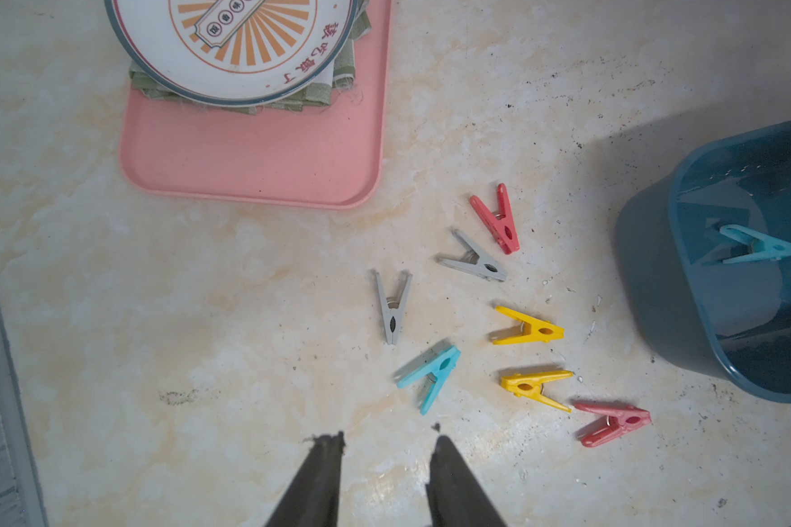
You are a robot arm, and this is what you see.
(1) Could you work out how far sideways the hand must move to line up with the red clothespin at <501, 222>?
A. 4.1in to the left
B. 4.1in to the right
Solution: B
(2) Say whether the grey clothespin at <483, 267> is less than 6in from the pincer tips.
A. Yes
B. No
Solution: B
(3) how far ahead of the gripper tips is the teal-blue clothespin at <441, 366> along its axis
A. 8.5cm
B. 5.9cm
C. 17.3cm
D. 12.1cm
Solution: D
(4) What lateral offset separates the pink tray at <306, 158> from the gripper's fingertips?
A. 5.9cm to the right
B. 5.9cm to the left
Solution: B
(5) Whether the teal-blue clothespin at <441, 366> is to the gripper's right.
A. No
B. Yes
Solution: B
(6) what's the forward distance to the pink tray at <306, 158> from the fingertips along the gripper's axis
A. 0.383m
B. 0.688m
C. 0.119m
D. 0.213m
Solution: D
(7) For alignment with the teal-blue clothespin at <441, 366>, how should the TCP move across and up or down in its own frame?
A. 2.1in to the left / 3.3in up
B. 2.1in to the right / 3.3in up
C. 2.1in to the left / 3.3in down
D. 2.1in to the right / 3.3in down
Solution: D
